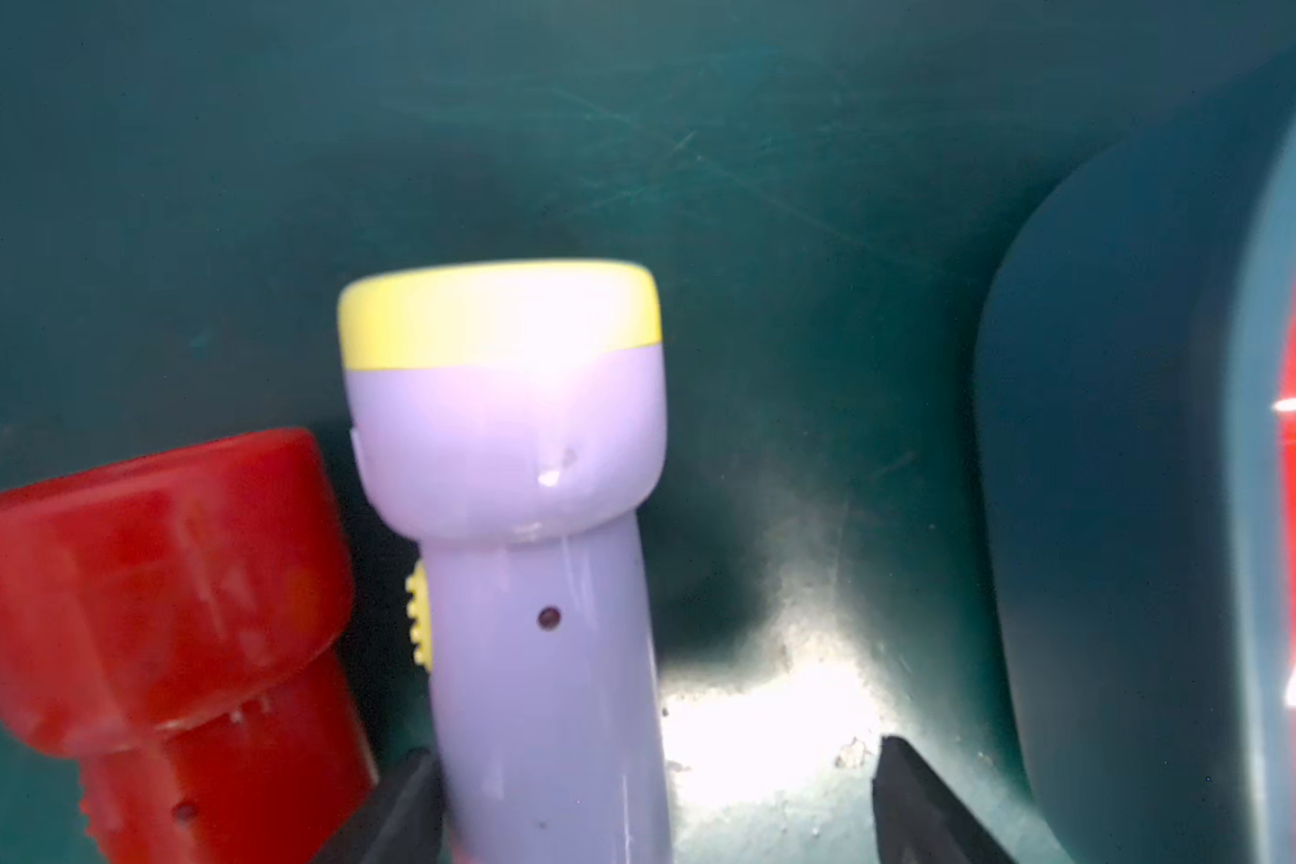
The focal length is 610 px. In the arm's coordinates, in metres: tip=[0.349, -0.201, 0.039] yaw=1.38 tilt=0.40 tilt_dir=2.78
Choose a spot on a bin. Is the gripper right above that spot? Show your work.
Bin: pixel (1116, 480)
Going straight down, the gripper lands at: (661, 728)
Offset right in the image ≈ 0.053 m
Offset up in the image ≈ 0.041 m
Image right, in the arm's axes = (cos(yaw), sin(yaw)) = (cos(1.38), sin(1.38)) = (0.190, 0.982)
Image up, in the arm's axes = (-sin(yaw), cos(yaw)) = (-0.982, 0.190)
Move = offset right · image right + offset up · image up = 0.053 · (0.190, 0.982) + 0.041 · (-0.982, 0.190) = (-0.030, 0.060) m
New position = tip + move = (0.349, -0.201) + (-0.030, 0.060) = (0.319, -0.141) m
Length of the move = √((-0.030)² + 0.060²) = 0.067 m
Lined up (within 0.02 m)? 0.067 ≥ 0.02, so no
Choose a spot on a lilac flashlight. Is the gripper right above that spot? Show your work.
Lilac flashlight: pixel (517, 426)
Going straight down, the gripper lands at: (661, 728)
Offset right in the image ≈ -0.018 m
Offset up in the image ≈ 0.047 m
Image right, in the arm's axes = (cos(yaw), sin(yaw)) = (cos(1.38), sin(1.38)) = (0.190, 0.982)
Image up, in the arm's axes = (-sin(yaw), cos(yaw)) = (-0.982, 0.190)
Move = offset right · image right + offset up · image up = -0.018 · (0.190, 0.982) + 0.047 · (-0.982, 0.190) = (-0.050, -0.009) m
New position = tip + move = (0.349, -0.201) + (-0.050, -0.009) = (0.299, -0.210) m
Length of the move = √((-0.050)² + (-0.009)²) = 0.051 m
Lined up (within 0.02 m)? 0.051 ≥ 0.02, so no
